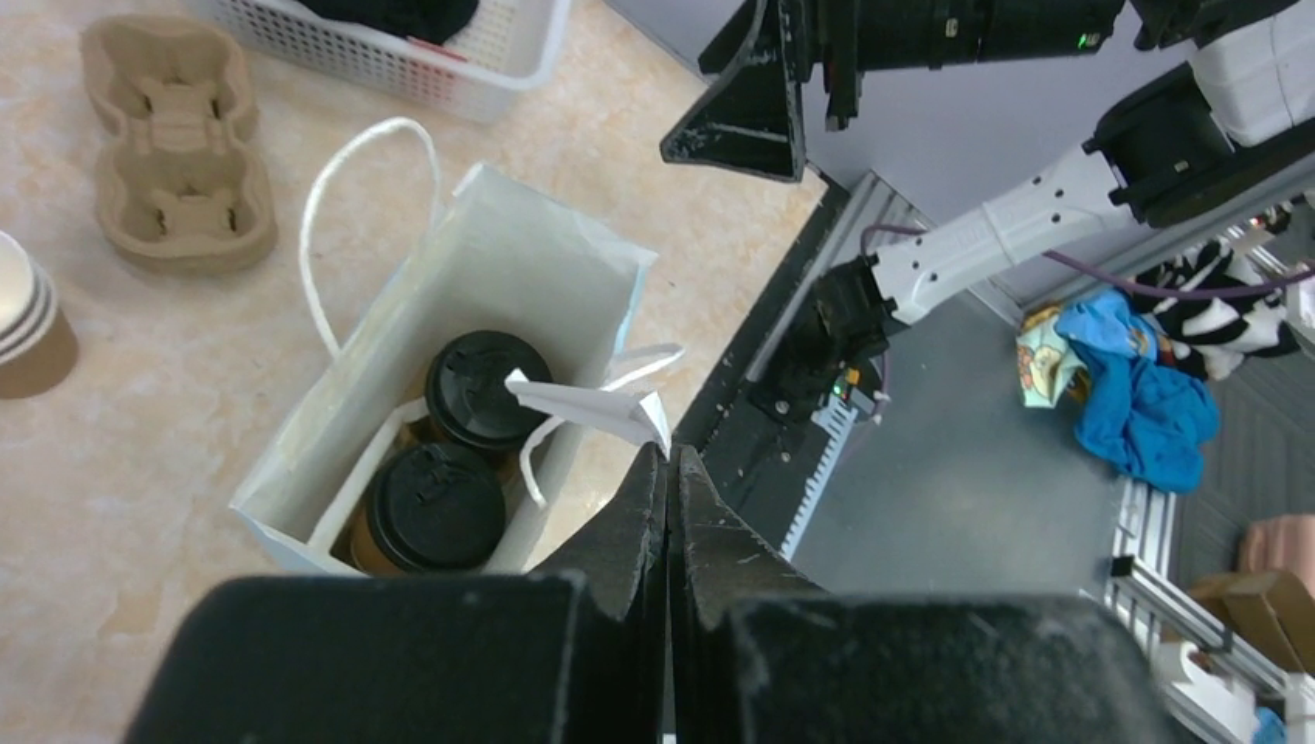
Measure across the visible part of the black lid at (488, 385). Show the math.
True size: about 8.4 cm
Endpoints: (478, 447), (497, 332)
Apparent size = sqrt((497 - 478)^2 + (447 - 332)^2) = 117 px
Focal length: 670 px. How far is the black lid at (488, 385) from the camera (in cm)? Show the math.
Distance = focal length * true size / apparent size = 670 * 8.4 / 117 = 48.1 cm
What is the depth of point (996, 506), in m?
0.77
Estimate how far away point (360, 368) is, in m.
0.35
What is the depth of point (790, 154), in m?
0.33
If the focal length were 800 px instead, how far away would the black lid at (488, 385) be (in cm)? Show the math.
Distance = focal length * true size / apparent size = 800 * 8.4 / 117 = 57.4 cm
